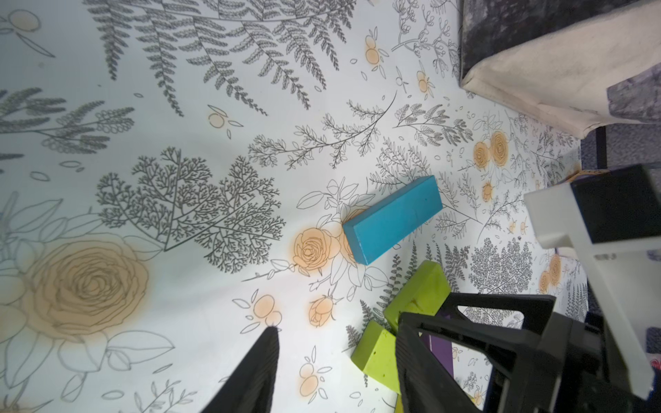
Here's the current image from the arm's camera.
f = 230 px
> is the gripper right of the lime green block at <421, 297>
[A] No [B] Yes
A
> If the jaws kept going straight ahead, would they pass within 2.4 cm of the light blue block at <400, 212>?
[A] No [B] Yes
A
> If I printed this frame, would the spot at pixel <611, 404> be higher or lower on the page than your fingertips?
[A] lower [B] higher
A
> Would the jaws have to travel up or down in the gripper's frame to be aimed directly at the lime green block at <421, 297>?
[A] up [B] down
B
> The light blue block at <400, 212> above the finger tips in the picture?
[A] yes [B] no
A
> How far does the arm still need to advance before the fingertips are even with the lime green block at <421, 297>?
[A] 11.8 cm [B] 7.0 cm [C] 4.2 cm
B
